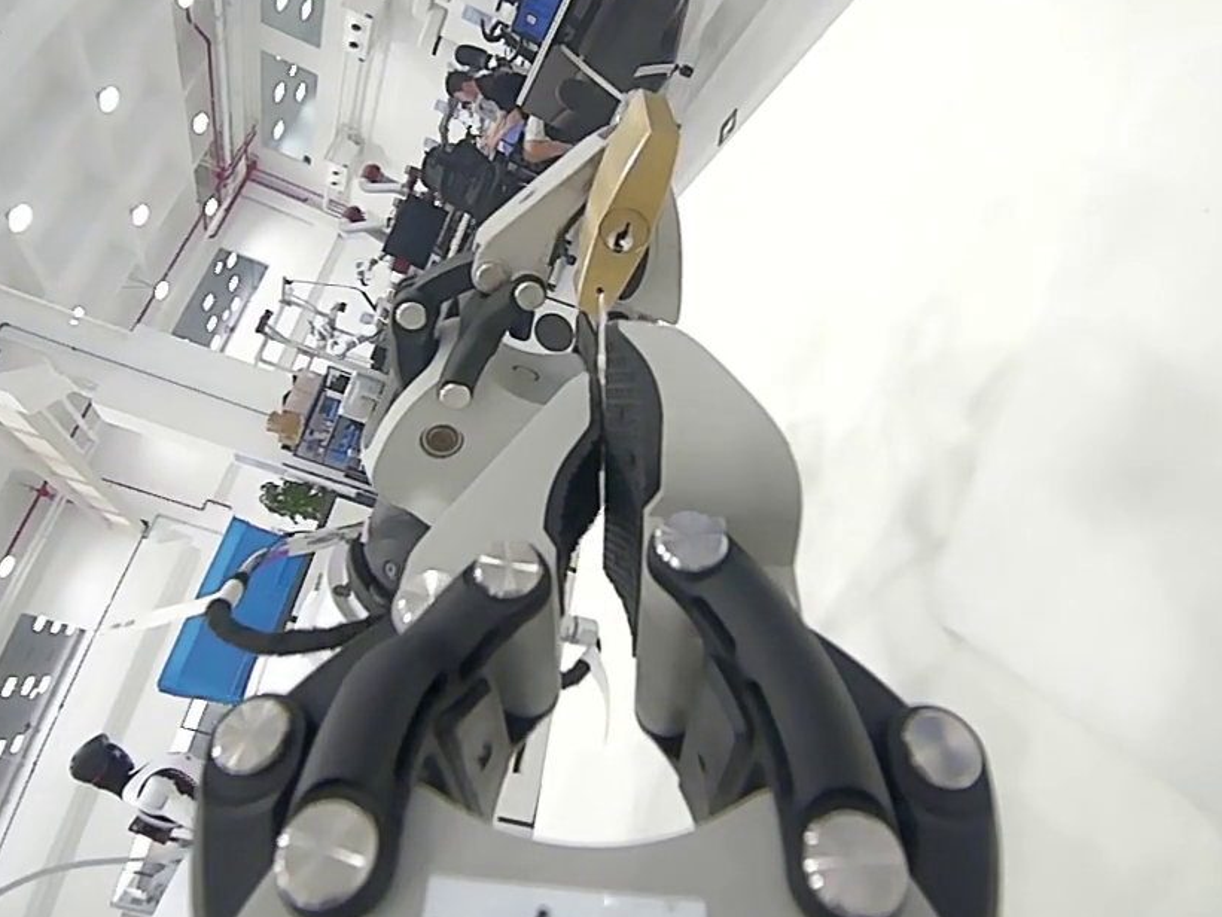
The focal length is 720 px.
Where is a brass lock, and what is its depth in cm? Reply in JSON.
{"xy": [631, 198], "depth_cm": 16.0}
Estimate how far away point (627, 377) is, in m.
0.11
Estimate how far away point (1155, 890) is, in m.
0.15
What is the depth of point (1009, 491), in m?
0.23
